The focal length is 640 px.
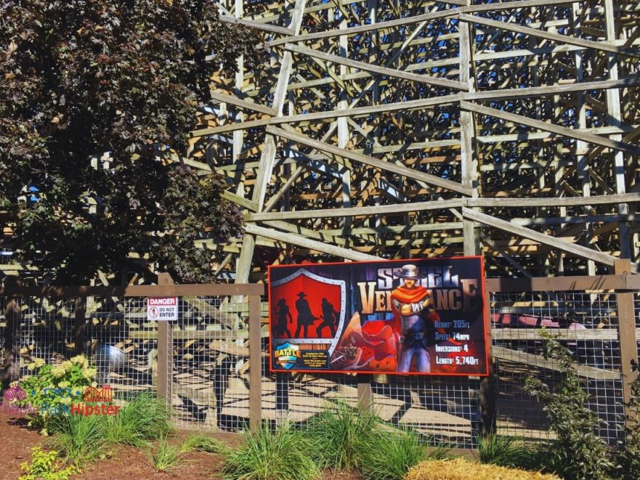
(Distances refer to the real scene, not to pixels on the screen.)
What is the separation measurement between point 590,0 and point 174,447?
11361mm

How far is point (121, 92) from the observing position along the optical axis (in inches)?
332

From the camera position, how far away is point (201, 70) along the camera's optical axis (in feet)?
34.9

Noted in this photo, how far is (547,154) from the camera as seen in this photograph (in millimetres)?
16896

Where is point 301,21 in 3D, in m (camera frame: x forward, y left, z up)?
(13.02, 0.38, 4.42)

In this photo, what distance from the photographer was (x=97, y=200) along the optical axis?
472 inches

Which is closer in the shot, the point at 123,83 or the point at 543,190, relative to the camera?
the point at 123,83

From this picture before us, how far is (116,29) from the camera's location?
8745 mm

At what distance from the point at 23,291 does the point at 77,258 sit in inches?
45.1

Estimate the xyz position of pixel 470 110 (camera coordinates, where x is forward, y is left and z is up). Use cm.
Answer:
(1032, -240, 208)

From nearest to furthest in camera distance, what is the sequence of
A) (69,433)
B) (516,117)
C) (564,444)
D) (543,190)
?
(564,444)
(69,433)
(516,117)
(543,190)

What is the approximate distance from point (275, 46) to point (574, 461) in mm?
10105

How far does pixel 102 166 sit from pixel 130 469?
9684 millimetres

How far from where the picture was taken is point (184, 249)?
32.1ft

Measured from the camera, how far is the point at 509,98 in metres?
10.6

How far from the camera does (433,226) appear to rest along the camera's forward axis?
1303 cm

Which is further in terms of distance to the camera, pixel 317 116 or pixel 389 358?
pixel 317 116

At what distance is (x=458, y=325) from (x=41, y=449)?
16.2ft

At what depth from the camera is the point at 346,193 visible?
13073 mm

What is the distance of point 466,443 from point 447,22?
15.8 meters

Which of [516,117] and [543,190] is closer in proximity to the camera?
[516,117]

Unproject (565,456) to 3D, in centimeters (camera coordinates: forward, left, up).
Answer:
(579, -220, -194)

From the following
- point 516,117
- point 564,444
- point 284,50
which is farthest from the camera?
point 284,50
